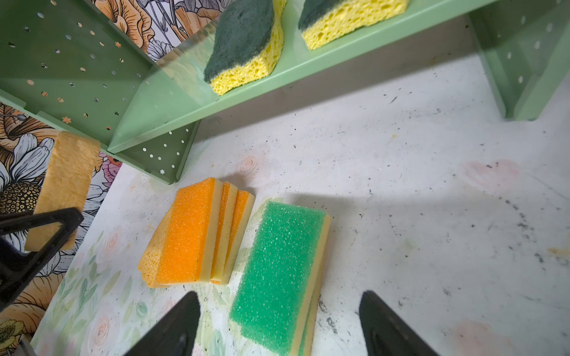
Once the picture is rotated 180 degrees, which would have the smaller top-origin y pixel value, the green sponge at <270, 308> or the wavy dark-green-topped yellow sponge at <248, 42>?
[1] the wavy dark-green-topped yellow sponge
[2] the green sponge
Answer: 2
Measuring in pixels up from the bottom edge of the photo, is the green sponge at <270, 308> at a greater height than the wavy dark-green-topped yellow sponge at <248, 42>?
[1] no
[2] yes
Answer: 1
